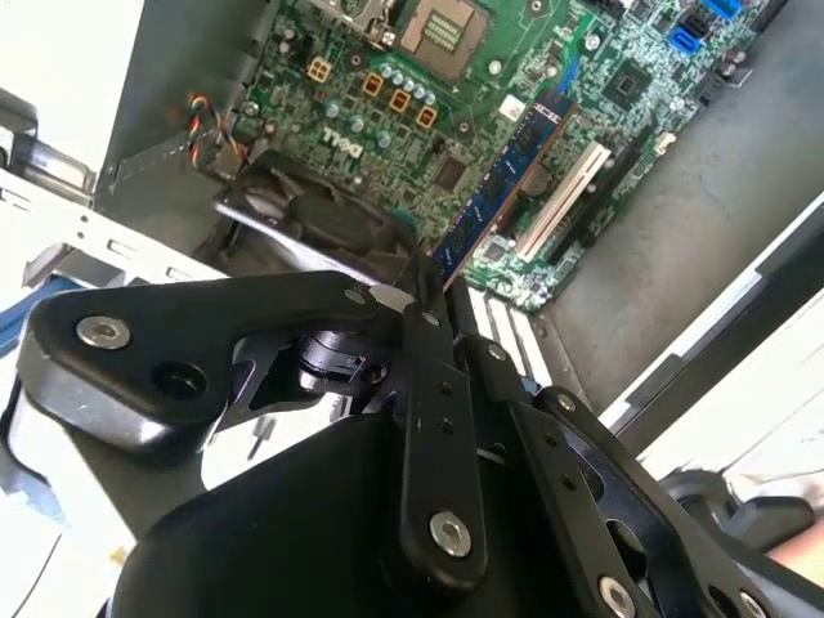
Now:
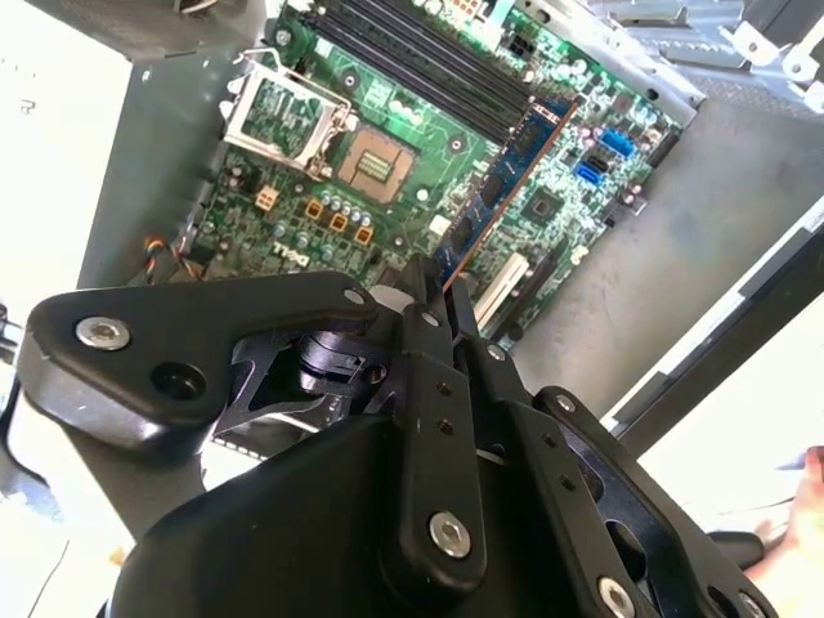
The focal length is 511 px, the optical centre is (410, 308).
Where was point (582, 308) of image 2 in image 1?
[671, 198]
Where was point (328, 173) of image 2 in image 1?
[390, 40]
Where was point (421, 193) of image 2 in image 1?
[494, 66]
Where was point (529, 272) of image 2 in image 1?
[610, 162]
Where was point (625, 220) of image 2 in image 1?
[721, 99]
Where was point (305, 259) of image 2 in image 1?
[358, 149]
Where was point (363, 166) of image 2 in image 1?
[430, 32]
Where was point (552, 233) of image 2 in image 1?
[636, 118]
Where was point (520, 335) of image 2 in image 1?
[592, 241]
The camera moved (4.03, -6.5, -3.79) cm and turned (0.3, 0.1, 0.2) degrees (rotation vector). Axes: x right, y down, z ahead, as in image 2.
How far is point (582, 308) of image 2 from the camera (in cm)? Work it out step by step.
In image 1: (671, 198)
Lens distortion: small
With the camera's turn undone = (671, 198) rotated by (-0.3, -0.1, -0.2) degrees = (669, 200)
Parallax in y = 200 - 308 = -108 px
Pixels from centre = 200 - 308 = -108 px
Depth = (focal length * move down - pixels from centre * move ahead) / parallax = (511 * (-6.5) - (-108) * (-3.79)) / (-108) = (-3321.5 - 409.32) / (-108) = -3730.82 / (-108) = 34.5 cm
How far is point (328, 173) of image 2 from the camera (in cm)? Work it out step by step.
In image 1: (390, 40)
Lens distortion: small
With the camera's turn undone = (390, 40) rotated by (-0.3, -0.1, -0.2) degrees = (388, 43)
Parallax in y = 43 - 173 = -130 px
Pixels from centre = 43 - 308 = -265 px
Depth = (focal length * move down - pixels from centre * move ahead) / parallax = (511 * (-6.5) - (-265) * (-3.79)) / (-130) = (-3321.5 - 1004.35) / (-130) = -4325.85 / (-130) = 33.3 cm
